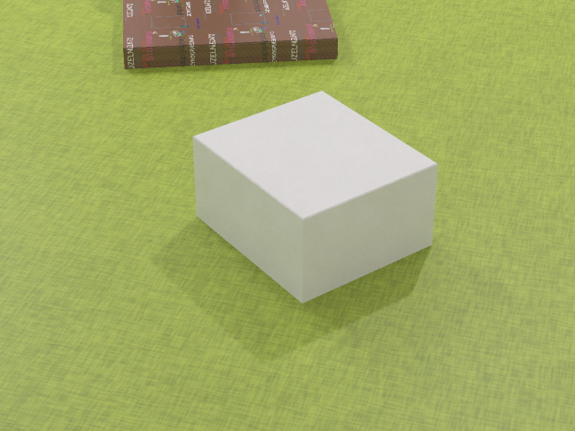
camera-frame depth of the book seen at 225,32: 111.6 centimeters
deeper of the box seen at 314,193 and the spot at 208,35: the spot at 208,35
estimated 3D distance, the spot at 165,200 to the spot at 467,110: 27.1 centimeters
